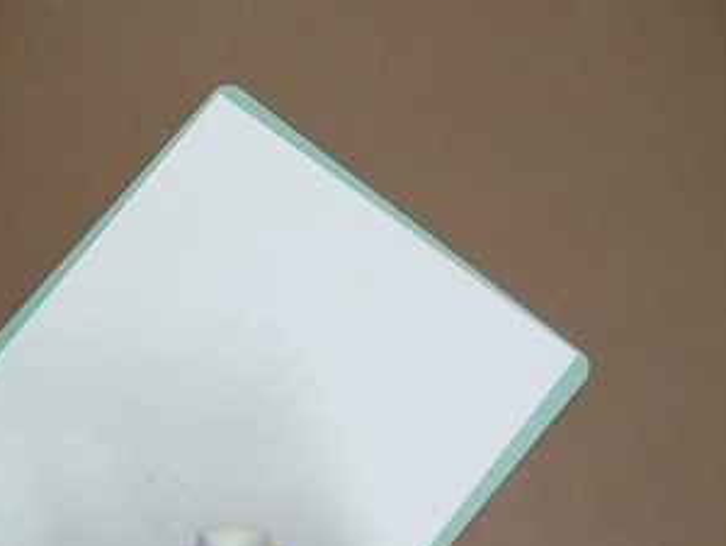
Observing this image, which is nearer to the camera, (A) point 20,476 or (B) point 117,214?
(A) point 20,476

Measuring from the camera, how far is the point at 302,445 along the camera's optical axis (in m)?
0.41

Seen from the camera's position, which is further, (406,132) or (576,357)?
(406,132)

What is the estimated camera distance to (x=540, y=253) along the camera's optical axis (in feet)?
1.45

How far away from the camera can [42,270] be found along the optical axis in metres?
0.44

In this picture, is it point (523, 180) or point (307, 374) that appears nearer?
point (307, 374)

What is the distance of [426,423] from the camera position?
41.7cm

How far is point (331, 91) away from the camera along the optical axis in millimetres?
466

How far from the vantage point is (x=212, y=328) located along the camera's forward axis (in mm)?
430

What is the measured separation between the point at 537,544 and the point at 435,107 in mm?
209

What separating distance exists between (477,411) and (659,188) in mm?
135

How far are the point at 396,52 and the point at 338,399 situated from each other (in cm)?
17.2

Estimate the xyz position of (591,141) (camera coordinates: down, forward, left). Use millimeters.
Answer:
(-60, 457, -106)

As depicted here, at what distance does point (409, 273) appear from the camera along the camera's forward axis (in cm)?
43.7

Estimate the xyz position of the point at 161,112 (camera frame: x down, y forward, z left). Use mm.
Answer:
(-77, 464, 98)

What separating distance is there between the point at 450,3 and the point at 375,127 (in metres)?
0.07

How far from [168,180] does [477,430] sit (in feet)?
0.61

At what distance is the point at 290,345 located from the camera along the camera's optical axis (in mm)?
428

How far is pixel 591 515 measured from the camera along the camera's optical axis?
0.41m

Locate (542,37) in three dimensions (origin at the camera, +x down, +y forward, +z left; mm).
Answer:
(-111, 472, -85)

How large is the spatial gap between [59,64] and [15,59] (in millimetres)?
23
